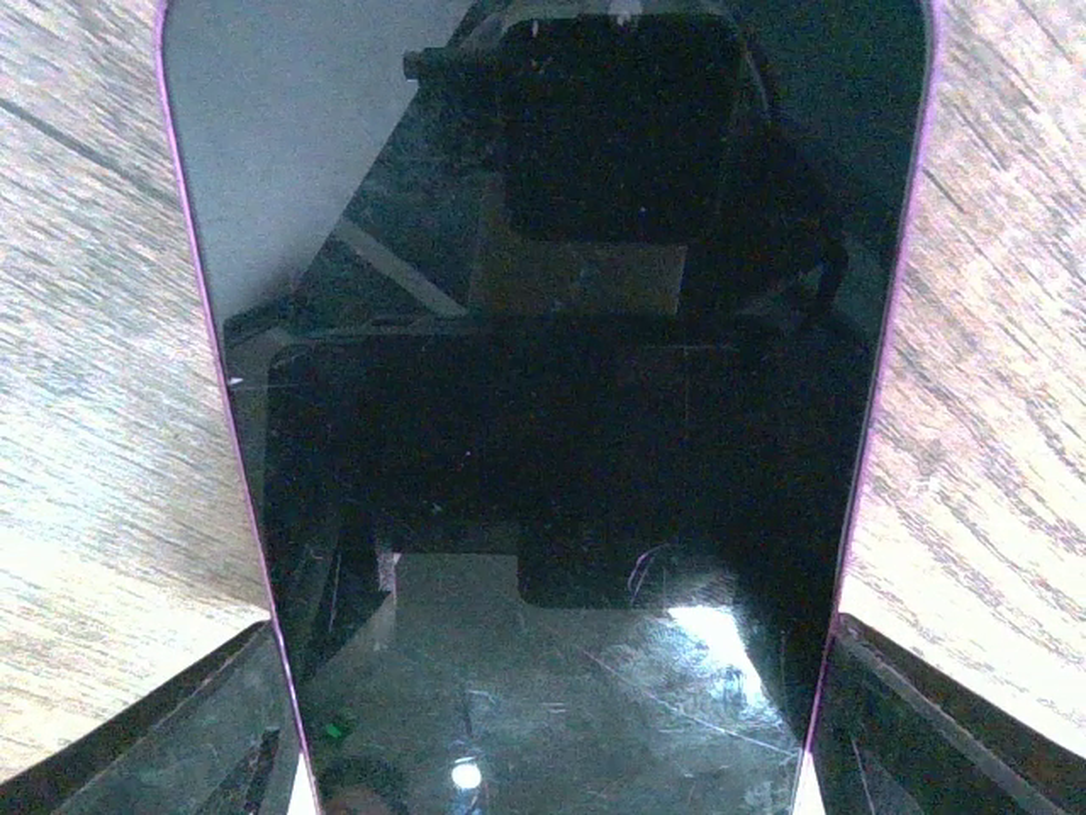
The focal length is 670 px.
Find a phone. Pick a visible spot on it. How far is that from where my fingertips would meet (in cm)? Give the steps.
Where the fingertips would meet: pixel (554, 655), depth ~ 9.5 cm
Phone: pixel (545, 262), depth ~ 6.6 cm
Ahead = object depth - fingertip depth = 6.6 - 9.5 = -2.9 cm
Right of the fingertips ~ -0.1 cm
Down from the fingertips ~ -5.0 cm
Total distance = sqrt(ahead**2 + right**2 + down**2) = sqrt((-2.9)**2 + (-0.1)**2 + (-5.0)**2) = 5.8 cm
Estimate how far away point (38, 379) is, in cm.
8.5
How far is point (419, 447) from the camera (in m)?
0.073
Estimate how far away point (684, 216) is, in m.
0.064
